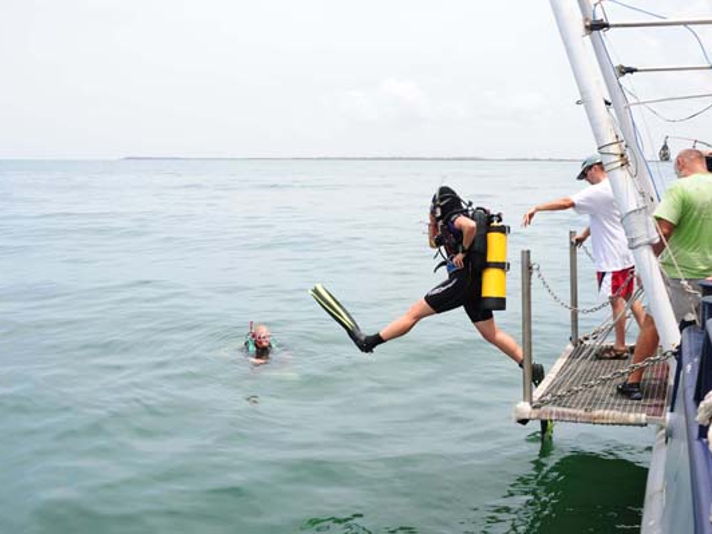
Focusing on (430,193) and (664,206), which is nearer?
(664,206)

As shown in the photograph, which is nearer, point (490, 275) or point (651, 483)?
point (651, 483)

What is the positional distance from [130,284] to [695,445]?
60.5ft

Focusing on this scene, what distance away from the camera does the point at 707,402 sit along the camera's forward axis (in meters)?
2.24

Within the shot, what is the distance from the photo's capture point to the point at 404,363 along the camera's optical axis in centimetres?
1186

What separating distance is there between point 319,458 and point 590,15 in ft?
16.0

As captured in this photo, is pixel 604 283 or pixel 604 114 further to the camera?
pixel 604 283

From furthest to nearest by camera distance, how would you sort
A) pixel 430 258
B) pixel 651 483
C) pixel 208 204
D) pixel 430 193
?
pixel 430 193 > pixel 208 204 > pixel 430 258 > pixel 651 483

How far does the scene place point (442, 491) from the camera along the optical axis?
7.13 m

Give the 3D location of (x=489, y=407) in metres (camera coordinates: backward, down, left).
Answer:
(-9.70, 1.72, -1.63)

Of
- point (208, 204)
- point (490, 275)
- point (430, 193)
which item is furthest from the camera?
point (430, 193)

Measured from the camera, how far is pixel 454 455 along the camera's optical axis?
26.4ft

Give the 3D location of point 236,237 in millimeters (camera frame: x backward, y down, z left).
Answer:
(-32575, -1204, 4900)

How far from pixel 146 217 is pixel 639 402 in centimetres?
3958

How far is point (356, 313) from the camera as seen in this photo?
16019mm

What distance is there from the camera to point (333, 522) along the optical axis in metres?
6.63

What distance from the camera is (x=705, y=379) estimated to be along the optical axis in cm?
307

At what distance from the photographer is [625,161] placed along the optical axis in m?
5.91

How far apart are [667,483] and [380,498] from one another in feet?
9.49

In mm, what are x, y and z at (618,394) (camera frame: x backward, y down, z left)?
(-6609, 1066, -2205)

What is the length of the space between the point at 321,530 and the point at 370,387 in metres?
4.22

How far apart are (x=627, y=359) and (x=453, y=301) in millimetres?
2239

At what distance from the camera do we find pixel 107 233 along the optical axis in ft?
113
